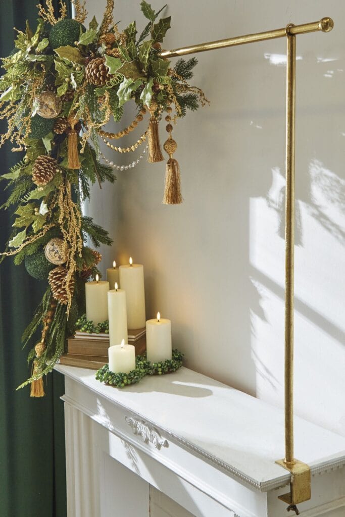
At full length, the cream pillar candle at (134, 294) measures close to 0.7 ft.
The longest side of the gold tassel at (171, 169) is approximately 0.8 ft.
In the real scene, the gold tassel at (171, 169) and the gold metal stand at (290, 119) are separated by 1.5 ft, point to point.
